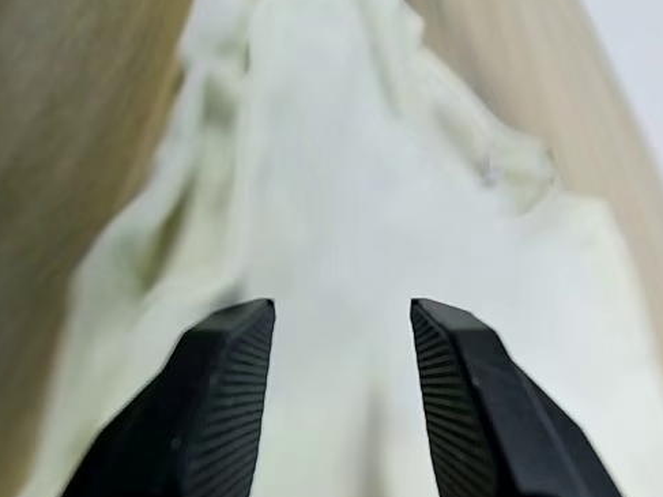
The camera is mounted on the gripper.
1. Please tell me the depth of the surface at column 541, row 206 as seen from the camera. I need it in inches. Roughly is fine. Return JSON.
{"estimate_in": 12}
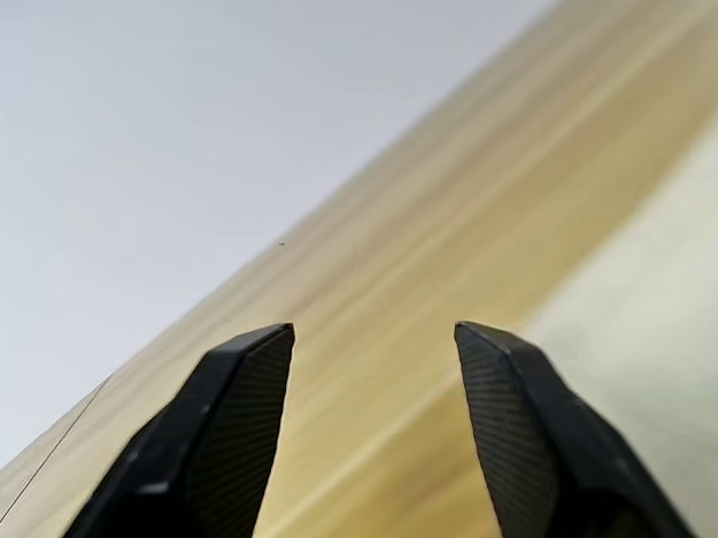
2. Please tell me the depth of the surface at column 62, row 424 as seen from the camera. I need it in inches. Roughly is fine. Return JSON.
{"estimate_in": 21}
